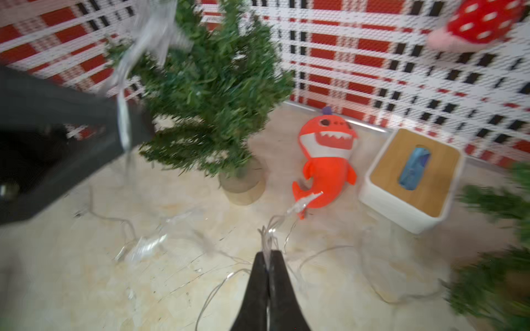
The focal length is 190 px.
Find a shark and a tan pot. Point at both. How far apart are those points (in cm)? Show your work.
Shark: pixel (327, 169), depth ≈ 36.0 cm
Tan pot: pixel (243, 186), depth ≈ 37.0 cm
Offset in the image plane ≈ 16.7 cm
Depth offset = 37.0 − 36.0 = 1.0 cm
Straight-line distance = √(offset in the image plane² + depth offset²) = √(16.7² + 1.0²) = 16.7 cm
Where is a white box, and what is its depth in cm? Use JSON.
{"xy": [392, 211], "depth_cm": 33.5}
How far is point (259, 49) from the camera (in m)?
0.234
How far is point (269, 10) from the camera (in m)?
0.487
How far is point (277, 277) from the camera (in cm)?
7.7
